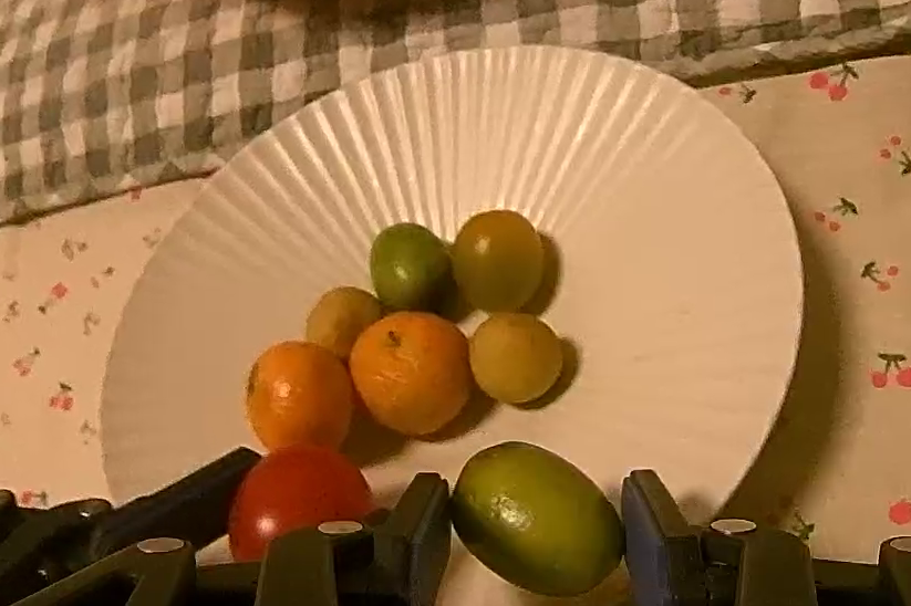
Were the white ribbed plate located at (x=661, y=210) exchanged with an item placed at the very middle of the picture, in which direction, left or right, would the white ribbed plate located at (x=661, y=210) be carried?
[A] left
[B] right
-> A
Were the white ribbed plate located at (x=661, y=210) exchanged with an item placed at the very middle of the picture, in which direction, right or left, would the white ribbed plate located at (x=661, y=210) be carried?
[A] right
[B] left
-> B
